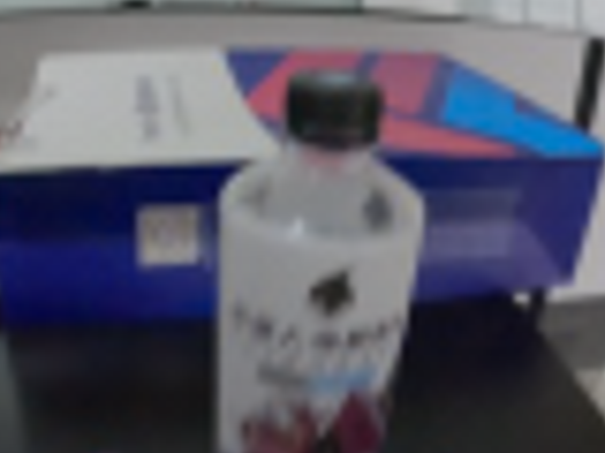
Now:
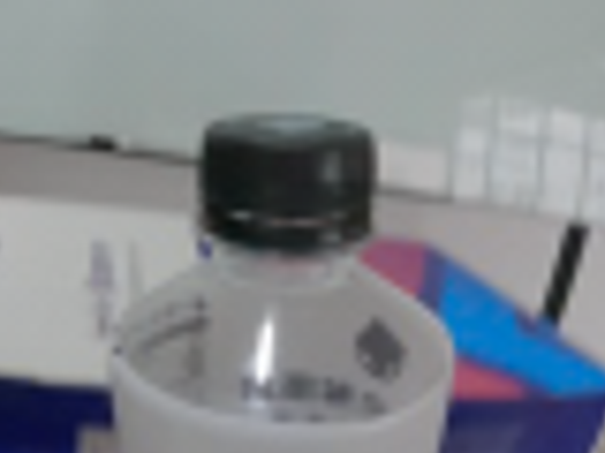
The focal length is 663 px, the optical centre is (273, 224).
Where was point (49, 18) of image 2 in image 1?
out of view
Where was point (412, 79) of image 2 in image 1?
out of view
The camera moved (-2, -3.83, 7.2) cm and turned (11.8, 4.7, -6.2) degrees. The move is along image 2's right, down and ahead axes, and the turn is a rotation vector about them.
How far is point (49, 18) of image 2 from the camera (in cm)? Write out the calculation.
In image 1: out of view, so can't triangulate
Depth ≈ 71.4 cm
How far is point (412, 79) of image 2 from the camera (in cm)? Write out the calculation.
In image 1: out of view, so can't triangulate
Depth ≈ 81.8 cm
